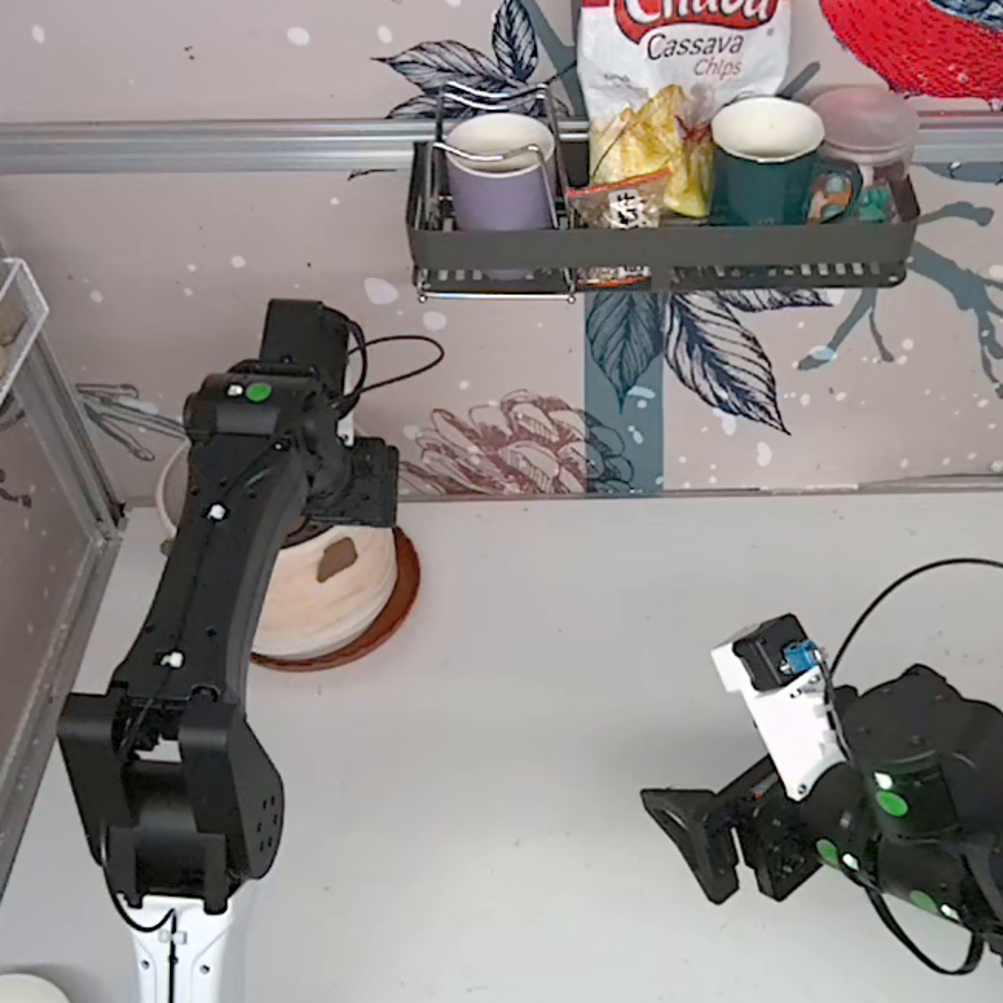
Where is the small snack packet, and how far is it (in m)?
(616, 206), 0.860 m
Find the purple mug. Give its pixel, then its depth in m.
(500, 165), 0.810 m
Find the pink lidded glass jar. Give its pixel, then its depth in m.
(869, 127), 0.862 m
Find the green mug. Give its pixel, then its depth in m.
(767, 155), 0.807 m
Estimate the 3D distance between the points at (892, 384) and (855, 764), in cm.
79.7
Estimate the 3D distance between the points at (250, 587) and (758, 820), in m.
0.315
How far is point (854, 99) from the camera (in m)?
0.879
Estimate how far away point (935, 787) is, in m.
0.498
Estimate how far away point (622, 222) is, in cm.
86.0
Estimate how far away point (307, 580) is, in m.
0.989
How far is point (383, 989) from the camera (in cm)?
89.0
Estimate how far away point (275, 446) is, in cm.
67.6
